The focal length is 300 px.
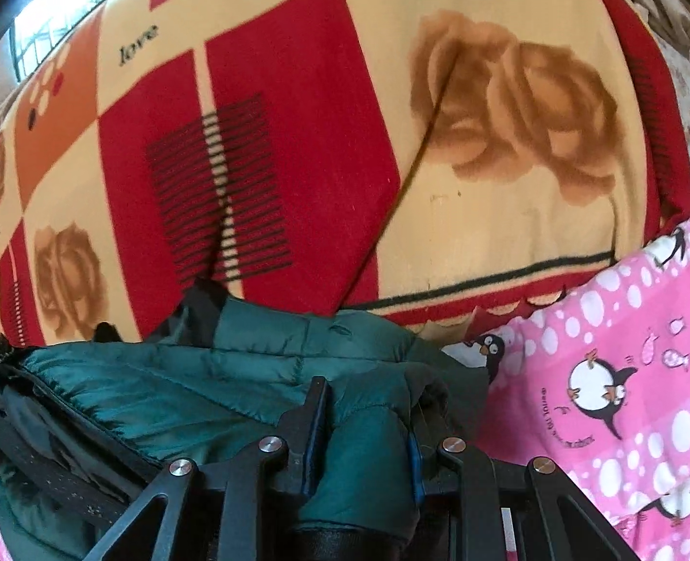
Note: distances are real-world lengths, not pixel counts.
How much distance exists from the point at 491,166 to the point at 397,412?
0.18 m

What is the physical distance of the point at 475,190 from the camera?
0.630ft

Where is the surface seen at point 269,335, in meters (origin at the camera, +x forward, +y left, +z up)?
(0.185, 0.048, -0.034)

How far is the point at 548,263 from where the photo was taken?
6.99 inches

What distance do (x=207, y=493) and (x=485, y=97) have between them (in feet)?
0.90

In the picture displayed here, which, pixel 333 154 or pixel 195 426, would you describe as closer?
pixel 195 426

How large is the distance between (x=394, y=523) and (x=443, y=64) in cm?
25.9

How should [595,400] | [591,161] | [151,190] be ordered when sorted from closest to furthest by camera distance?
[595,400], [591,161], [151,190]

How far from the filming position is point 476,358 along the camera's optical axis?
17.7cm

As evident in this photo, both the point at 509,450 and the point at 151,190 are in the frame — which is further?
the point at 151,190

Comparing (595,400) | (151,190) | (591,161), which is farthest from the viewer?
(151,190)

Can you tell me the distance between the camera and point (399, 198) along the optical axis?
7.82 inches

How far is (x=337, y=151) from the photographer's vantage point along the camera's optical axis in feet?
0.63

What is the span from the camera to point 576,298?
15.3cm

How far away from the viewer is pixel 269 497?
0.197 ft

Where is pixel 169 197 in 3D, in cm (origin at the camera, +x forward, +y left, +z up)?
(20.8, 14.2, 7.0)

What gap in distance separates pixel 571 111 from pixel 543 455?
0.26 meters

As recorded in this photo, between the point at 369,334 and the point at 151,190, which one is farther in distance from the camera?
the point at 151,190

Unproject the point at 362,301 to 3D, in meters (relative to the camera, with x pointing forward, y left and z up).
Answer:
(0.208, -0.012, -0.015)

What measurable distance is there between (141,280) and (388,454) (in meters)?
0.25

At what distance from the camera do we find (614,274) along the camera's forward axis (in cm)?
14.0

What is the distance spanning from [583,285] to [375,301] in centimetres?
15.1

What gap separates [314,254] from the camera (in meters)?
0.21
